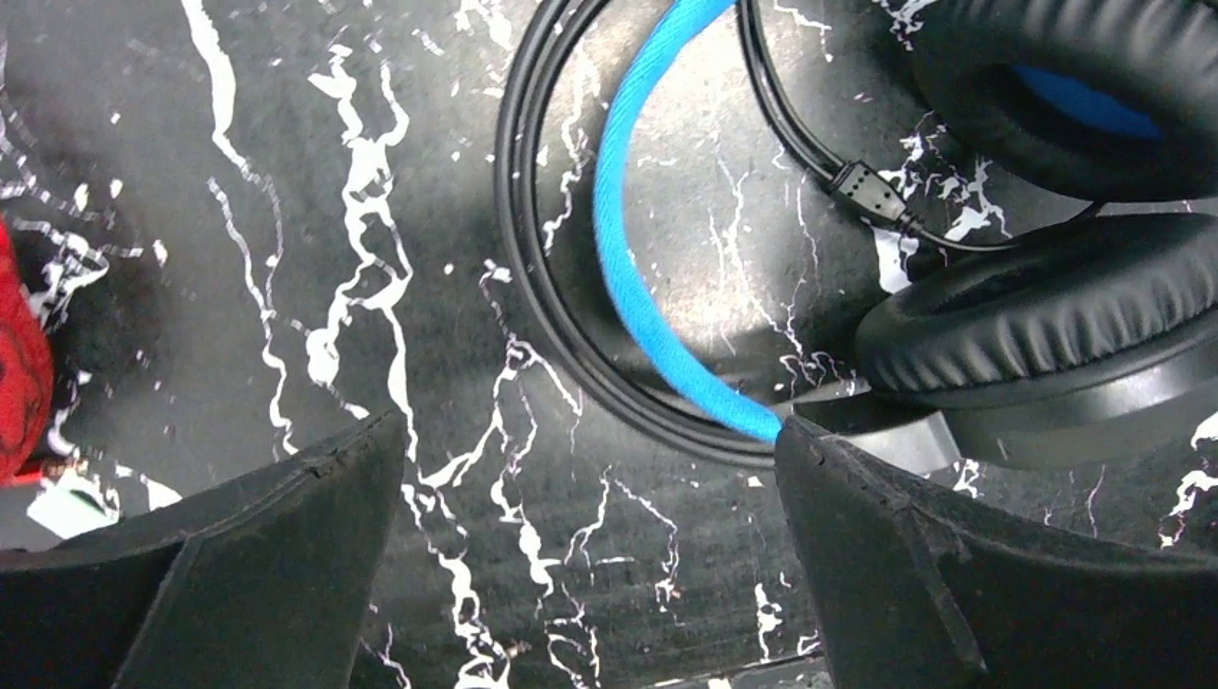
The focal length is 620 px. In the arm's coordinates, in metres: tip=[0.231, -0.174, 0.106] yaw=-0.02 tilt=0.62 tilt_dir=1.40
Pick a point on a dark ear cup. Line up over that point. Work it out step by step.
Dark ear cup: at (1135, 46)
Going straight down, the gripper lands at: (568, 344)
Error right in the image: about 0.121 m
Error up in the image: about 0.086 m
Image right, in the arm's axes = (cos(yaw), sin(yaw)) = (cos(-0.02), sin(-0.02)) = (1.000, -0.020)
Image up, in the arm's axes = (-sin(yaw), cos(yaw)) = (0.020, 1.000)
Move = error right * image right + error up * image up = 0.121 * (1.000, -0.020) + 0.086 * (0.020, 1.000) = (0.123, 0.084) m
New position = tip + move = (0.231, -0.174) + (0.123, 0.084) = (0.354, -0.090) m
Length of the move = sqrt(0.123^2 + 0.084^2) = 0.149 m
Lined up before moving (within 0.02 m)? 0.149 >= 0.02, so no
